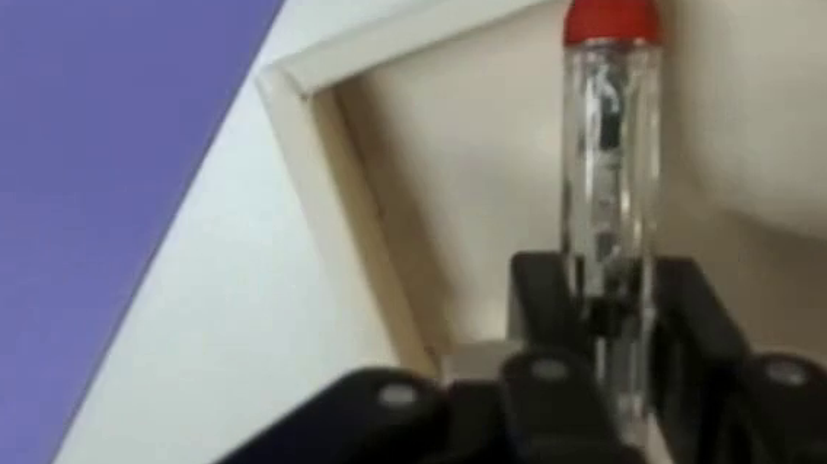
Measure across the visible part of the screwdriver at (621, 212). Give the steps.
Physical size: about 1.5 cm
Edges: (561, 211), (656, 213)
Size in pixels = sqrt((656 - 561)^2 + (213 - 211)^2) = 95 px
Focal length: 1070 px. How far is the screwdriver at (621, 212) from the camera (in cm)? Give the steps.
Distance from the camera = focal length * physical size / size in pixels = 1070 * 1.5 / 95 = 16.9 cm
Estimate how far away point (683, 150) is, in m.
0.197
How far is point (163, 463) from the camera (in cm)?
21.9
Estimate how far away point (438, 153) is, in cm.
20.0
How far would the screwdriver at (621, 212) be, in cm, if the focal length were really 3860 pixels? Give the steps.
Distance from the camera = focal length * physical size / size in pixels = 3860 * 1.5 / 95 = 60.9 cm
